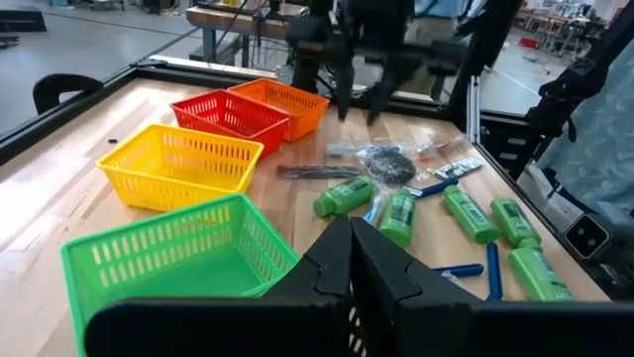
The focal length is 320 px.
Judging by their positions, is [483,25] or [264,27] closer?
[483,25]

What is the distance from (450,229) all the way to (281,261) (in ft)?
0.831

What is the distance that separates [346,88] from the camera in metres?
0.356

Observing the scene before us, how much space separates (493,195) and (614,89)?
2218 mm

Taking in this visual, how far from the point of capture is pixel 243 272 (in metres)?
0.316

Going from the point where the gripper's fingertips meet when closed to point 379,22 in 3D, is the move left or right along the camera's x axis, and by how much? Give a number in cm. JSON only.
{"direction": "right", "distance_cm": 4.9}

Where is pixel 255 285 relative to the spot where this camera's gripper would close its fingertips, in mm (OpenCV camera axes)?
(-71, 79, 195)

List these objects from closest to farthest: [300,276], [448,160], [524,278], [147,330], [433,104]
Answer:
[147,330] < [300,276] < [524,278] < [448,160] < [433,104]

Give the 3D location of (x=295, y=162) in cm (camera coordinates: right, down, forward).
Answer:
(-3.7, -3.1, 51.4)

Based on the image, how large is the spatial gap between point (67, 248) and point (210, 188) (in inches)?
5.03

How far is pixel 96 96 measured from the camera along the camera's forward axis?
0.576 meters

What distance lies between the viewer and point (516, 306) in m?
0.035

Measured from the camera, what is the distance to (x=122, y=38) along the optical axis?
12.646 ft

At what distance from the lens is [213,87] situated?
2.396 ft

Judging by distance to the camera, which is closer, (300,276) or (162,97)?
(300,276)

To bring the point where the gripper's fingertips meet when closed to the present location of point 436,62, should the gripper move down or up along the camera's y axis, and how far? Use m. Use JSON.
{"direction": "up", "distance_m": 0.135}

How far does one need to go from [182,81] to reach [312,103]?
1.063 ft

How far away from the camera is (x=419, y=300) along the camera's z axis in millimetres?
56

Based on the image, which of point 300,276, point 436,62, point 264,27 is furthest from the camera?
point 264,27

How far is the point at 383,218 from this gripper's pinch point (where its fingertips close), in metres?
0.294

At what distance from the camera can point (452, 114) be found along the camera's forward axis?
772mm

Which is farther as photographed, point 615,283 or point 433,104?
point 433,104

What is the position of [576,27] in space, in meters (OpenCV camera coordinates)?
(3.317, -1.988, 4.095)

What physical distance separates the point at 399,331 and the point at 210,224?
28.5 cm

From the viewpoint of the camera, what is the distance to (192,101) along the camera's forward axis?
0.519m

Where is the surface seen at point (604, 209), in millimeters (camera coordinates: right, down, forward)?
(1823, 179, 2024)

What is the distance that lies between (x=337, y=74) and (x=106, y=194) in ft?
1.011
